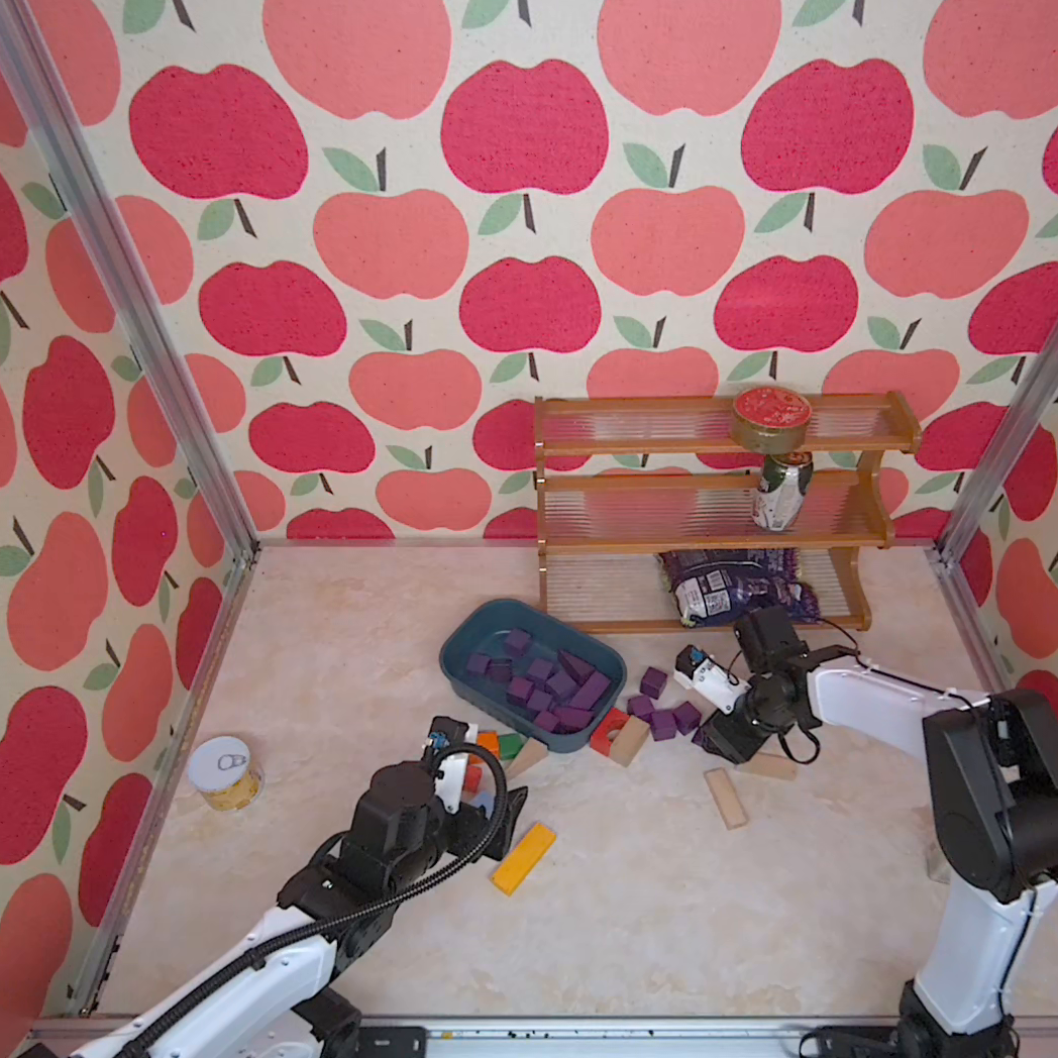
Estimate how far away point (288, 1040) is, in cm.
61.3
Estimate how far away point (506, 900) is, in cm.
86.2
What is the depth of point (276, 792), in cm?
95.0
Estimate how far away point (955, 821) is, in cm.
53.6
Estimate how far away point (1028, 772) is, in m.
0.57
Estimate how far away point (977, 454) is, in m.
1.14
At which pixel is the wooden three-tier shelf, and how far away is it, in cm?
(653, 512), 121.6 cm
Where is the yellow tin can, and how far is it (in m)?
(221, 767), 0.910 m
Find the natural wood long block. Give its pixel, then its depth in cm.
(719, 783), 94.9 cm
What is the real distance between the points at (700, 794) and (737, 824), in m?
0.06
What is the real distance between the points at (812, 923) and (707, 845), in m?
0.14
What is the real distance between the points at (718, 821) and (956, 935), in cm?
34.8
